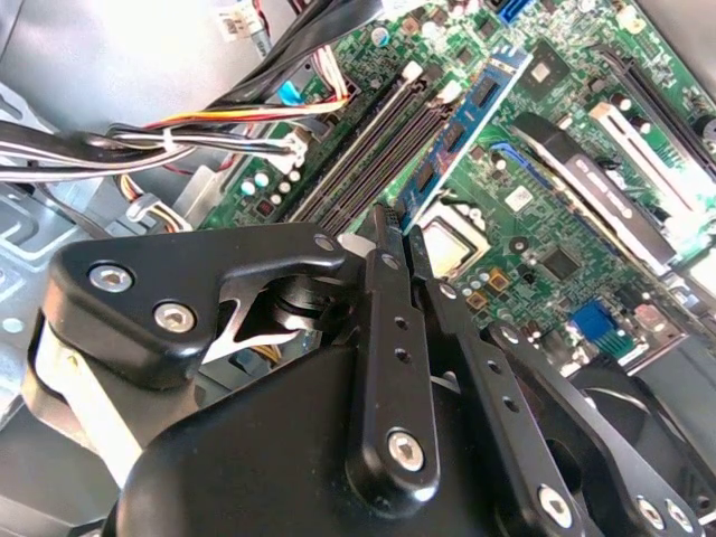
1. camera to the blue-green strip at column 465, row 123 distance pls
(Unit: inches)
6.2
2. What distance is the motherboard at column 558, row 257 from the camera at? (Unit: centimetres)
27.5
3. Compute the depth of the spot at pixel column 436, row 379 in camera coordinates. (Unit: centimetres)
9.9
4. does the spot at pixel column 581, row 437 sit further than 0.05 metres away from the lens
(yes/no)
Yes.
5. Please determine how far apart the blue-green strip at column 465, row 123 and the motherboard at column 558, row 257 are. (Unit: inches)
6.0
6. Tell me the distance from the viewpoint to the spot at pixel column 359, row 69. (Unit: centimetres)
22.6
